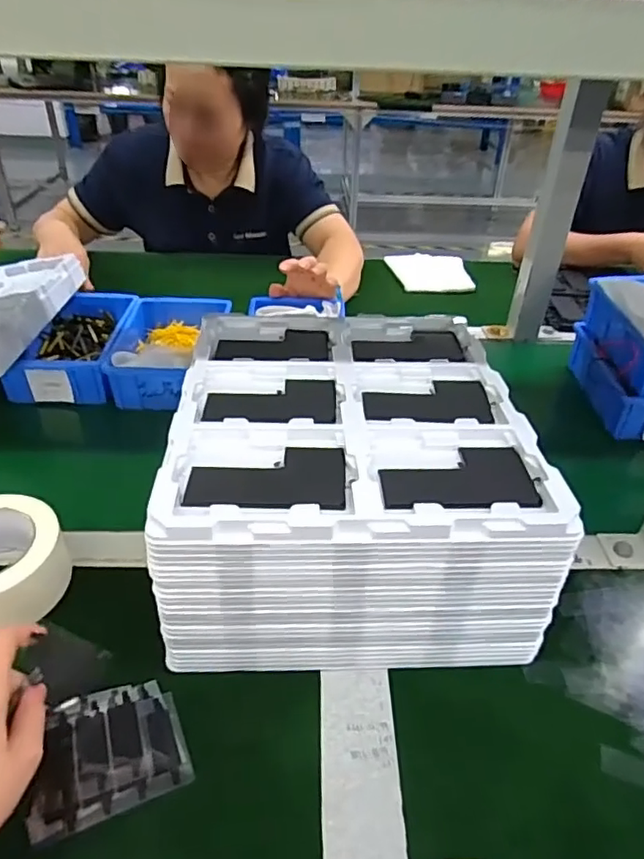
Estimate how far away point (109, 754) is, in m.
0.374
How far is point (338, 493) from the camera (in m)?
0.444
